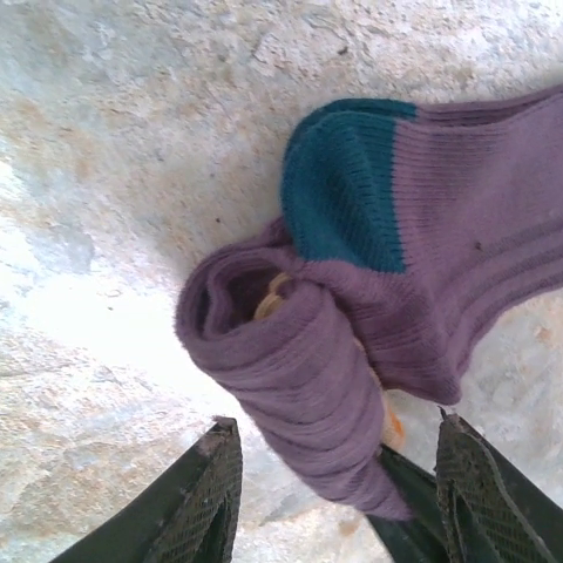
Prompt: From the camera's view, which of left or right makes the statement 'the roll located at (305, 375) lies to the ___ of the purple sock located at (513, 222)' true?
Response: Left.

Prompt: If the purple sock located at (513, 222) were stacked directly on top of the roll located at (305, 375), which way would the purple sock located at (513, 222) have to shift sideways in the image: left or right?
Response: Left.

